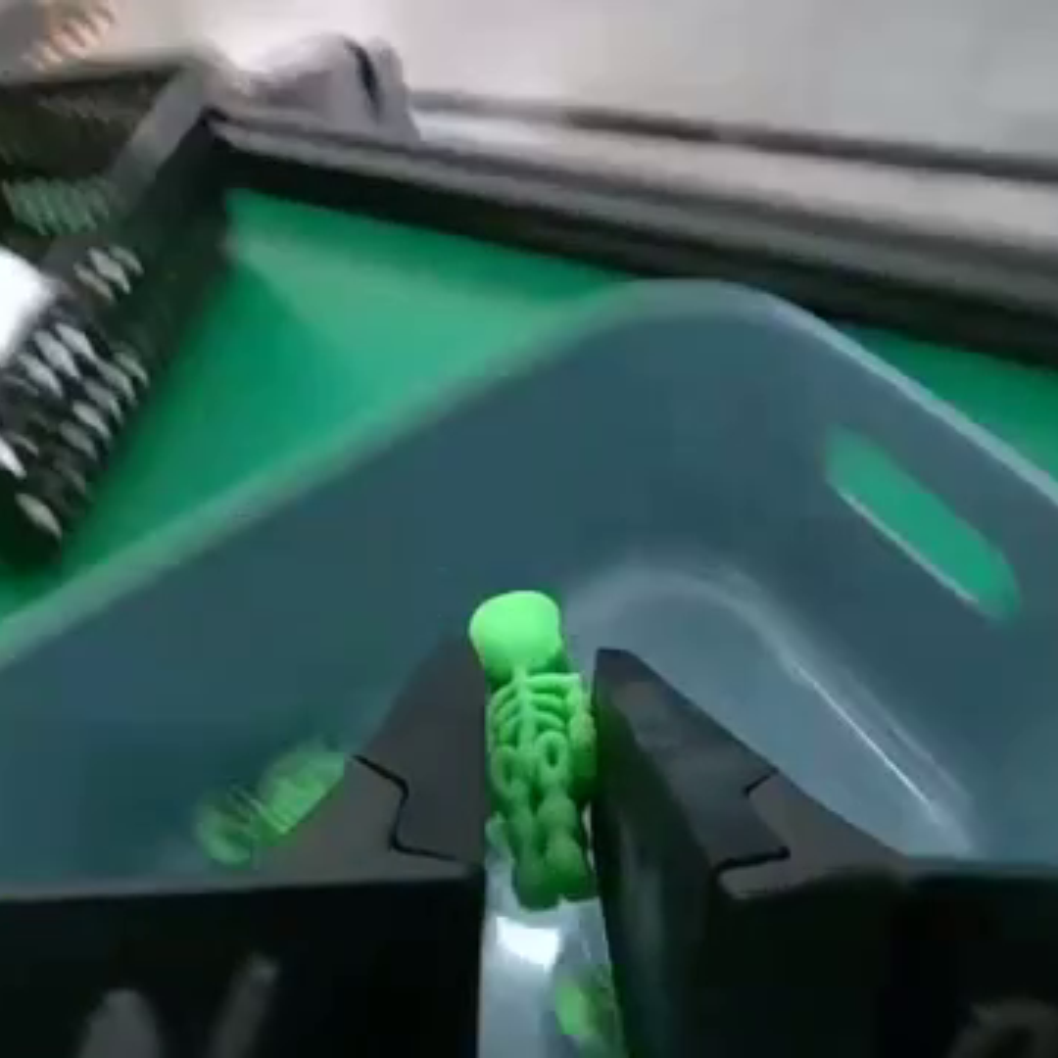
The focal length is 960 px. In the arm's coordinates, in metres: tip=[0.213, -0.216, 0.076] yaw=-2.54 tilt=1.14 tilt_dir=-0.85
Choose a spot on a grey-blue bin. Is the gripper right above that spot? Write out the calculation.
Grey-blue bin: at (1027, 630)
Where the gripper would land: (537, 689)
Gap right in the image ≈ 0.059 m
Gap up in the image ≈ 0.010 m
Image right, in the arm's axes = (cos(yaw), sin(yaw)) = (cos(-2.54), sin(-2.54)) = (-0.824, -0.566)
Image up, in the arm's axes = (-sin(yaw), cos(yaw)) = (0.566, -0.824)
Move = gap right · image right + gap up · image up = 0.059 · (-0.824, -0.566) + 0.010 · (0.566, -0.824) = (-0.043, -0.042) m
New position = tip + move = (0.213, -0.216) + (-0.043, -0.042) = (0.170, -0.258) m
Length of the move = √((-0.043)² + (-0.042)²) = 0.060 m
Lined up (within 0.02 m)? 0.060 ≥ 0.02, so no
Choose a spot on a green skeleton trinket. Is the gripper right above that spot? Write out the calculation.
Green skeleton trinket: at (527, 739)
Where the gripper would land: (537, 689)
Gap right in the image ≈ 0.001 m
Gap up in the image ≈ -0.014 m
Image right, in the arm's axes = (cos(yaw), sin(yaw)) = (cos(-2.54), sin(-2.54)) = (-0.824, -0.566)
Image up, in the arm's axes = (-sin(yaw), cos(yaw)) = (0.566, -0.824)
Move = gap right · image right + gap up · image up = 0.001 · (-0.824, -0.566) + (-0.014) · (0.566, -0.824) = (-0.009, 0.011) m
New position = tip + move = (0.213, -0.216) + (-0.009, 0.011) = (0.204, -0.205) m
Length of the move = √((-0.009)² + 0.011²) = 0.014 m
Lined up (within 0.02 m)? 0.014 < 0.02, so yes
